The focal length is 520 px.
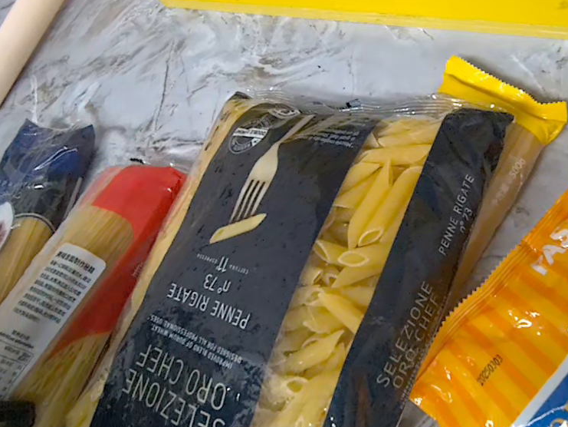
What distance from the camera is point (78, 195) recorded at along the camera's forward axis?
49.3cm

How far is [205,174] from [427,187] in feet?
0.487

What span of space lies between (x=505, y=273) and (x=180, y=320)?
173 mm

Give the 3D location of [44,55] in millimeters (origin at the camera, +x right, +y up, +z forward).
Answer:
(-241, 157, 608)

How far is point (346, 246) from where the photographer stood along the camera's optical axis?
0.832 ft

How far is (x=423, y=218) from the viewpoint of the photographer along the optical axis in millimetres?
245

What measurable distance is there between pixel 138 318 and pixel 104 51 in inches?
12.86

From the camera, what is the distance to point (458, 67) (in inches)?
12.81

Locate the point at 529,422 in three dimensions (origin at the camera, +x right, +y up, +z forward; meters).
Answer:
(0.107, -0.086, 0.212)

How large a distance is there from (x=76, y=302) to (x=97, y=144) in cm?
17.7

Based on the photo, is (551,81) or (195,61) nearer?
(551,81)

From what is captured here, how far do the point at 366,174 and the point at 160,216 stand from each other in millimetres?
182

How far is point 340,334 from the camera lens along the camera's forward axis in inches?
9.30

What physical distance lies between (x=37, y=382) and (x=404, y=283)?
0.816ft

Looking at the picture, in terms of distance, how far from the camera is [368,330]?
0.231 meters

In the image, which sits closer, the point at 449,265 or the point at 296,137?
the point at 449,265

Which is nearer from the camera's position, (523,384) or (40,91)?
(523,384)

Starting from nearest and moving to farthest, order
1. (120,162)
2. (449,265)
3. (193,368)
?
(449,265), (193,368), (120,162)

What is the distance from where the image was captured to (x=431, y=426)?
0.902 ft

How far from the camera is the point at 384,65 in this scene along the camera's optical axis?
37.5 cm

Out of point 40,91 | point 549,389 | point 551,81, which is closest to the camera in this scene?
point 549,389

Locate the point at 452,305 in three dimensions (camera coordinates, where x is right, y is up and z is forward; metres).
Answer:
(0.088, -0.045, 0.259)

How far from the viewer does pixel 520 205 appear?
11.28 inches
